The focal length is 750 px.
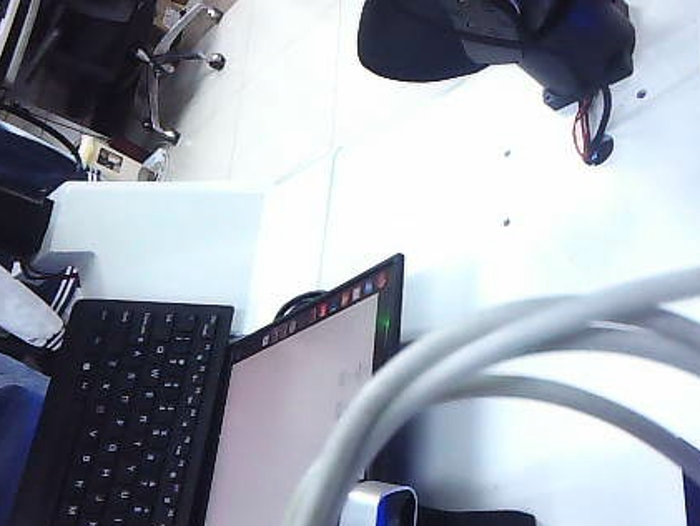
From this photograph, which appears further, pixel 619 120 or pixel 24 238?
pixel 24 238

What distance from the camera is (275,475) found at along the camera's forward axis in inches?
20.27

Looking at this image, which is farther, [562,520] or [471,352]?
[562,520]

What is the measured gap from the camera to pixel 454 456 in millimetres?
435

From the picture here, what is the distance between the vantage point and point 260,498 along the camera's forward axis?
0.521 m

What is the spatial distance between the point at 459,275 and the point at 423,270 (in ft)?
0.123

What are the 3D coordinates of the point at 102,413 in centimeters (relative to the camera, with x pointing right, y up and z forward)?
(-20.4, -12.4, 63.3)

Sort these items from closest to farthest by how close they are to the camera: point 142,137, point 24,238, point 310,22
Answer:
point 24,238, point 310,22, point 142,137

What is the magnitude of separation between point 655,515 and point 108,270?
0.554m

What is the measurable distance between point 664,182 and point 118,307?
0.473m

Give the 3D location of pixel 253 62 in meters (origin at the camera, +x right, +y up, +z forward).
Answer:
(-0.413, 0.861, 3.267)

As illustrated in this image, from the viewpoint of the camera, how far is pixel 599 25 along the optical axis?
0.408 m

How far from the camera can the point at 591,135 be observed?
0.440 metres

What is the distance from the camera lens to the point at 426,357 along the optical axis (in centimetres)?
10.4

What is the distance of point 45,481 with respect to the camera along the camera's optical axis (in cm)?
61.5

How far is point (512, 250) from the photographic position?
18.05 inches

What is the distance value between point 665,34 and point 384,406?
0.395m
